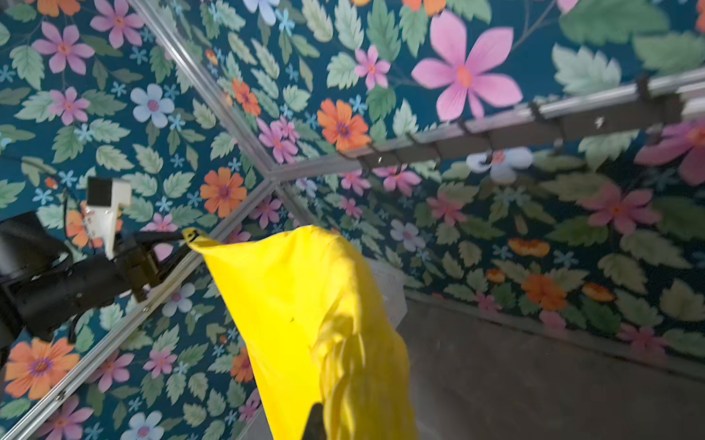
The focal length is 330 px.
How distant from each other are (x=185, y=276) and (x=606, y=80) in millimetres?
807

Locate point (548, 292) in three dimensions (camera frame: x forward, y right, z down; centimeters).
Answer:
(58.3, 33.6, 11.9)

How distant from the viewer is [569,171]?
1.388 ft

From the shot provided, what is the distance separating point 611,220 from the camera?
1.421ft

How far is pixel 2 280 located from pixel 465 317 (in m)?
0.75

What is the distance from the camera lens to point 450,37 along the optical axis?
388 mm

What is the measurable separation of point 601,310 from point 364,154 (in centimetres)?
44.1

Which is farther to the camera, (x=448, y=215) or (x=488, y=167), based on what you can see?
(x=448, y=215)

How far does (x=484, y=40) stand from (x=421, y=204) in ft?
1.01

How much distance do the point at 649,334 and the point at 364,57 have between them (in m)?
0.57

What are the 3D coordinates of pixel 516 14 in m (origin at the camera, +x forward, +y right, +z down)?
(0.338, 0.159, -0.189)

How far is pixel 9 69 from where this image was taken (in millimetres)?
576

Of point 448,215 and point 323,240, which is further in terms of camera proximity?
point 448,215

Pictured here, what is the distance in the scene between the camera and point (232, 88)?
740mm

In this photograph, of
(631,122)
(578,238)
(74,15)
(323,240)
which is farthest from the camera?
(74,15)

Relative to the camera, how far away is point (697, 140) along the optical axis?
0.33 m

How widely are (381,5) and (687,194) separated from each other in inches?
15.22

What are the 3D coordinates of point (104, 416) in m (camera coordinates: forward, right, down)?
(0.675, -0.556, 0.413)

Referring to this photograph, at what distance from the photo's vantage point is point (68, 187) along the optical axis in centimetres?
63.1

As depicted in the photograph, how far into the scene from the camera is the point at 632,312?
0.50 metres

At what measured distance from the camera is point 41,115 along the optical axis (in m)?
0.60

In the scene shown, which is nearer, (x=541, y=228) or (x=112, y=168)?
(x=541, y=228)

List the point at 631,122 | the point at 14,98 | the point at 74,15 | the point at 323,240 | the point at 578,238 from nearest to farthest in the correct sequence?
the point at 323,240, the point at 631,122, the point at 578,238, the point at 14,98, the point at 74,15
